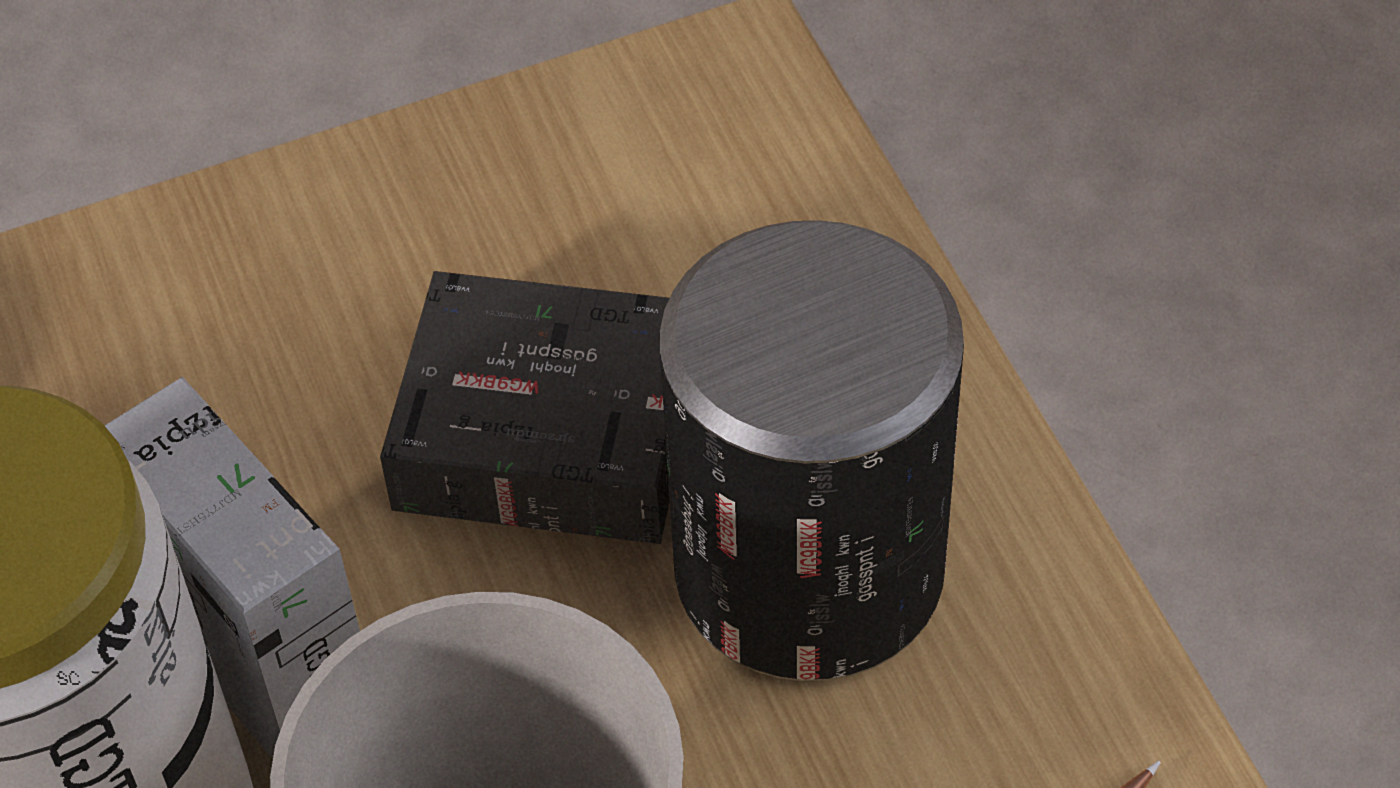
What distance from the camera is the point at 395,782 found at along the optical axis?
649 mm

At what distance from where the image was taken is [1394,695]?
1647 millimetres

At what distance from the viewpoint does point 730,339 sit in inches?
25.61

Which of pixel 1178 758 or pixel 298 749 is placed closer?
pixel 298 749

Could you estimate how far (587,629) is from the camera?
614 millimetres

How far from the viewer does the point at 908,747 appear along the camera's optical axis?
2.321 feet

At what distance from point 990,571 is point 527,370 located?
0.140m

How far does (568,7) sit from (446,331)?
1285mm

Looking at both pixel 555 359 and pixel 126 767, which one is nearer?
pixel 126 767

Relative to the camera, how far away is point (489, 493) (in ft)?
2.428

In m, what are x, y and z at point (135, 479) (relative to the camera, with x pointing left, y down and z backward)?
(0.127, 0.019, -0.606)

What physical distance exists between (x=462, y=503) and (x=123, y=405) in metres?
0.111

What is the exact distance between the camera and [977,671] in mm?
720

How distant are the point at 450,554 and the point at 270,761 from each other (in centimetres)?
7.8

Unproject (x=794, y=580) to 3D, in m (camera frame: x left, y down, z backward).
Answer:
(-0.024, 0.047, -0.676)

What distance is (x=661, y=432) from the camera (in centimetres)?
73.6

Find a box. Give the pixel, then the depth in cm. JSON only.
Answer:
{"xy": [533, 409], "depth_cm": 74.2}

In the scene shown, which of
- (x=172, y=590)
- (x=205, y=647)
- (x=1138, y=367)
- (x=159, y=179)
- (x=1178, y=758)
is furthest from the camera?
(x=159, y=179)
